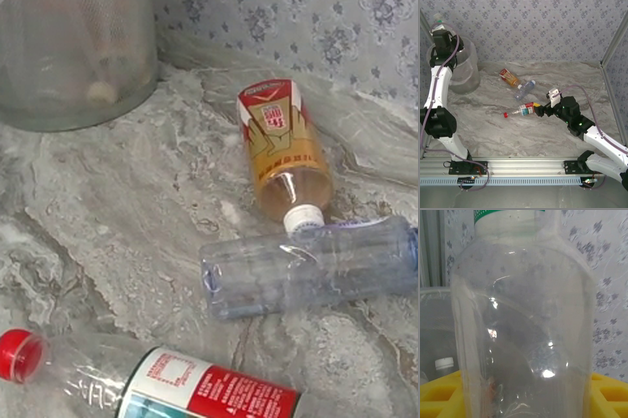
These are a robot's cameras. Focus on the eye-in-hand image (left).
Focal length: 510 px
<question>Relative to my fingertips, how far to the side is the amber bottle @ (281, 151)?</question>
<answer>The side offset from the fingertips to the amber bottle @ (281, 151) works out to 0.039 metres right.</answer>
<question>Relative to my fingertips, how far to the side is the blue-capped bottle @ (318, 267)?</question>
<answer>The side offset from the fingertips to the blue-capped bottle @ (318, 267) works out to 0.058 metres right.</answer>
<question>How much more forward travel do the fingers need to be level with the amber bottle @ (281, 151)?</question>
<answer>The gripper's remaining advance to be level with the amber bottle @ (281, 151) is 0.329 metres.</answer>
